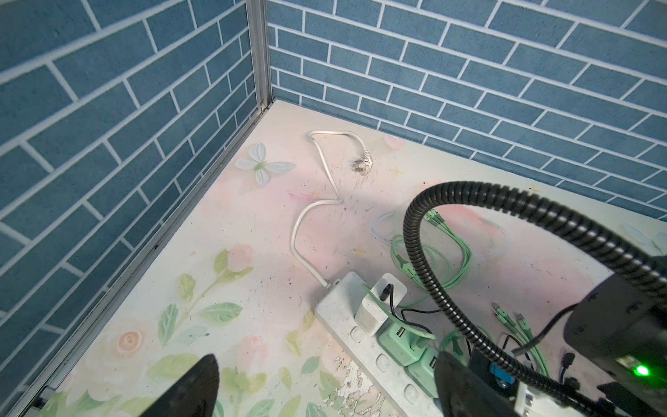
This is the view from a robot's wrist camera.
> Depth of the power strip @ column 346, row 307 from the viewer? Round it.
13 inches.
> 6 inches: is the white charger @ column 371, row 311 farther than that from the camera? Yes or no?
Yes.
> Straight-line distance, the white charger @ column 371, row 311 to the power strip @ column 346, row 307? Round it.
3 inches.
